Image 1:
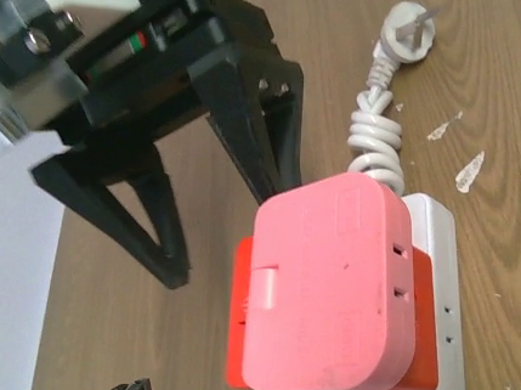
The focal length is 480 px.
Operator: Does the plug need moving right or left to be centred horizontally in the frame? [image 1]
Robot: left
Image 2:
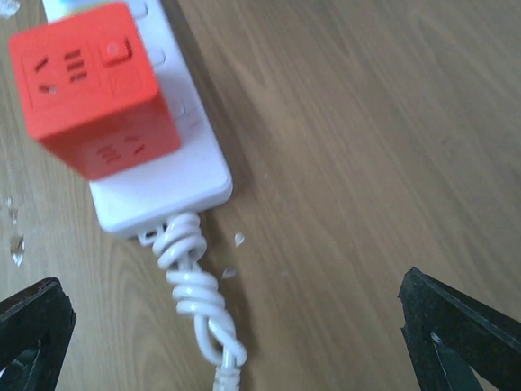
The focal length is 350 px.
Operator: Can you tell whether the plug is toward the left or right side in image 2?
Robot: left
